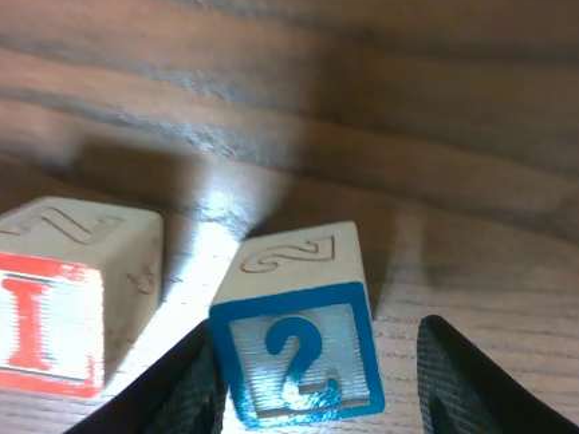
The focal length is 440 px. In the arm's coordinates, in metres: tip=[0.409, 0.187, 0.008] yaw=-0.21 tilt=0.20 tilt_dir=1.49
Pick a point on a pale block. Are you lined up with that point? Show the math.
Pale block: pixel (288, 308)
Where the gripper would land: (315, 350)
Offset right in the image ≈ -0.005 m
Offset up in the image ≈ 0.016 m
Image right, in the arm's axes = (cos(yaw), sin(yaw)) = (cos(-0.21), sin(-0.21)) = (0.978, -0.208)
Image up, in the arm's axes = (-sin(yaw), cos(yaw)) = (0.208, 0.978)
Move = offset right · image right + offset up · image up = -0.005 · (0.978, -0.208) + 0.016 · (0.208, 0.978) = (-0.002, 0.017) m
Target = tip + move = (0.409, 0.187) + (-0.002, 0.017) = (0.407, 0.204) m
Length of the move = √((-0.002)² + 0.017²) = 0.017 m
Lined up (within 0.02 m)? 0.017 < 0.02, so yes
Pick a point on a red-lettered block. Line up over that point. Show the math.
Red-lettered block: pixel (50, 275)
Where the gripper would land: (315, 350)
Offset right in the image ≈ -0.049 m
Offset up in the image ≈ 0.021 m
Image right, in the arm's axes = (cos(yaw), sin(yaw)) = (cos(-0.21), sin(-0.21)) = (0.978, -0.208)
Image up, in the arm's axes = (-sin(yaw), cos(yaw)) = (0.208, 0.978)
Move = offset right · image right + offset up · image up = -0.049 · (0.978, -0.208) + 0.021 · (0.208, 0.978) = (-0.044, 0.031) m
Target = tip + move = (0.409, 0.187) + (-0.044, 0.031) = (0.365, 0.218) m
Length of the move = √((-0.044)² + 0.031²) = 0.054 m
Lined up before moving (within 0.02 m)? 0.054 ≥ 0.02, so no
